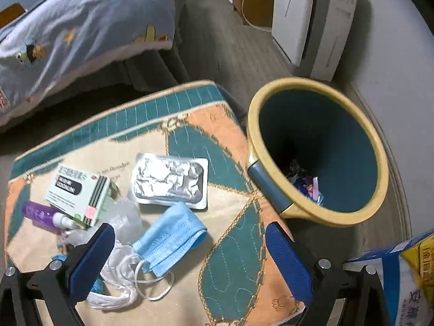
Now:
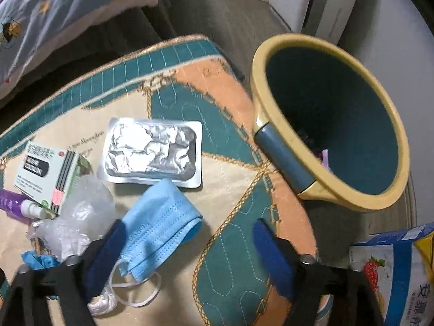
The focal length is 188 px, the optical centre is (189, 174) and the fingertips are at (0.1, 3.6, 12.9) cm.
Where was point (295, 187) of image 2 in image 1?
[278, 209]
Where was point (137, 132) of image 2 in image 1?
[159, 166]
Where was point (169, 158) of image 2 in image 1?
[183, 186]
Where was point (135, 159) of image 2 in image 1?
[158, 186]
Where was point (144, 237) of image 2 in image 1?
[164, 243]
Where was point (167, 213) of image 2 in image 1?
[182, 225]
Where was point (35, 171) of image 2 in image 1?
[68, 189]
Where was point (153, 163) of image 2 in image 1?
[171, 190]
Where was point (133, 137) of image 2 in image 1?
[156, 169]
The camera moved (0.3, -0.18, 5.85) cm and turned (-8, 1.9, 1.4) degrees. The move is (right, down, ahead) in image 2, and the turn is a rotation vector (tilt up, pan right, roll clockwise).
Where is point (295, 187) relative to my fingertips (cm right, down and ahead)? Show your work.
Match in image 1: (278, 209)
Lens distortion: too large to triangulate
Depth ~ 14.4 cm
Right of the camera ~ 9.1 cm
Down from the camera ~ 1.2 cm
Offset = (right, down, depth) - fingertips = (9.1, 1.2, 14.4) - (0.1, 3.6, 12.9) = (9.0, -2.4, 1.5) cm
Would the fingertips close on that exact spot? no
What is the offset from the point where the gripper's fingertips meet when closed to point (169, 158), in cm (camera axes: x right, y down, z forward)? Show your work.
Match in image 1: (183, 186)
Lens distortion: small
Corrected for the turn = (183, 186) rotated by (8, -1.9, -1.4) degrees = (177, 160)
Shift in x = 177 - 169 = 8 px, too small to triangulate
Depth ~ 16.8 cm
Right of the camera = (x - centre x) * depth / focal length = (169 - 189) * 16.8 / 188 = -1.8 cm
Down from the camera = (y - centre y) * depth / focal length = (158 - 174) * 16.8 / 188 = -1.4 cm
Offset = (right, down, depth) - fingertips = (-1.8, -1.4, 16.8) - (0.1, 3.6, 12.9) = (-1.9, -5.0, 3.9) cm
Would the fingertips close on that exact spot? no
